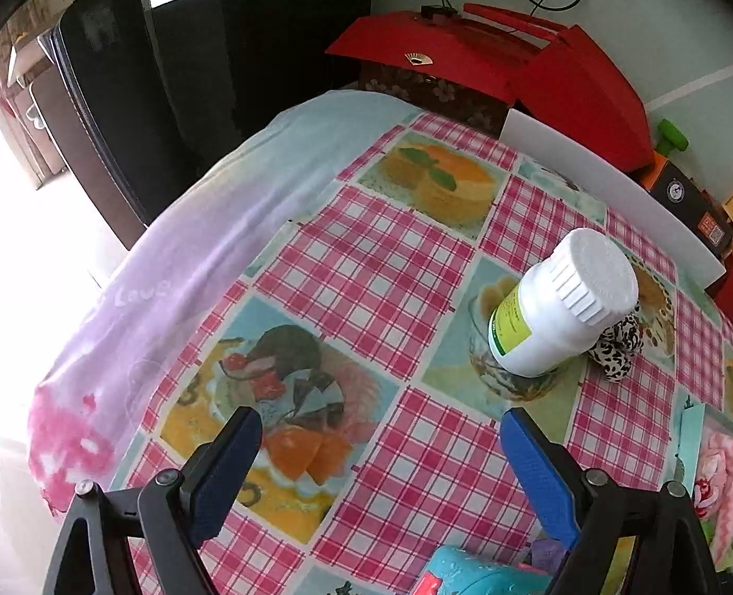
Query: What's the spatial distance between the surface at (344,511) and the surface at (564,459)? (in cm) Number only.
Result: 13.1
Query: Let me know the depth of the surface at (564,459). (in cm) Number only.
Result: 7.0
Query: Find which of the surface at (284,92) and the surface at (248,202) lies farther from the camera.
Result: surface at (284,92)
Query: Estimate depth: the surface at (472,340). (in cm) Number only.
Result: 21.0
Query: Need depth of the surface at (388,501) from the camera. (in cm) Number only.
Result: 15.8
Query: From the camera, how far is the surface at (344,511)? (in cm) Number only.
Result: 15.2
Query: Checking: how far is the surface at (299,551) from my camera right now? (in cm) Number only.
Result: 13.7
